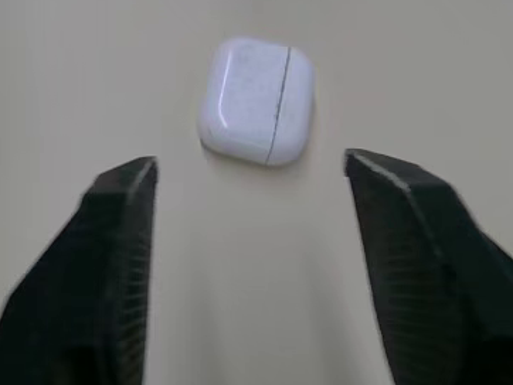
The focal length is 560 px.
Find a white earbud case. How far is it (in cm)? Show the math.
Pixel: (255, 99)
Opposite edges: (245, 160), (274, 43)
Apparent size = sqrt((274 - 245)^2 + (160 - 43)^2) = 121 px
Actual size ≈ 4.8 cm
Distance = focal length * actual size / apparent size = 560 * 4.8 / 121 = 22.2 cm
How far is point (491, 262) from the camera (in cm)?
6.5
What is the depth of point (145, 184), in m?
0.092
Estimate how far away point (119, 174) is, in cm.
9.4
